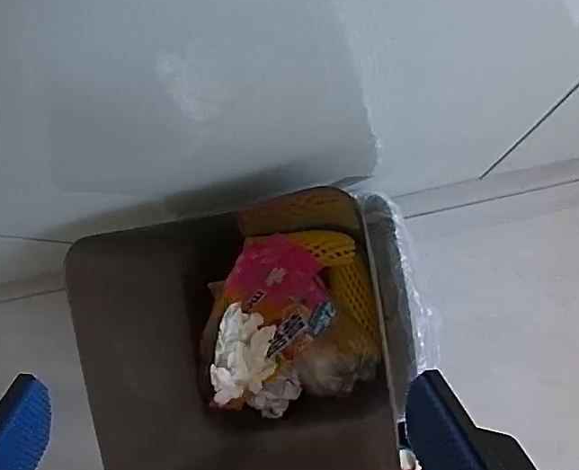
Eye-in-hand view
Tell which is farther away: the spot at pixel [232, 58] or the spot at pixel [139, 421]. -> The farther one is the spot at pixel [139, 421].
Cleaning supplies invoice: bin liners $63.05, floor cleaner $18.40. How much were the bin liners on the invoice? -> $63.05
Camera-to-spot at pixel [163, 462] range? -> 0.385 m, roughly.
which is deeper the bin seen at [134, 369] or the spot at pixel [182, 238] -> The spot at pixel [182, 238] is more distant.
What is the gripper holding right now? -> It isn't holding anything.
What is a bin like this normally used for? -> Collecting rubbish
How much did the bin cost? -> The photo doesn't show what the bin cost.
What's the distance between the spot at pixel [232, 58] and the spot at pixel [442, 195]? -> roughly 0.533 m
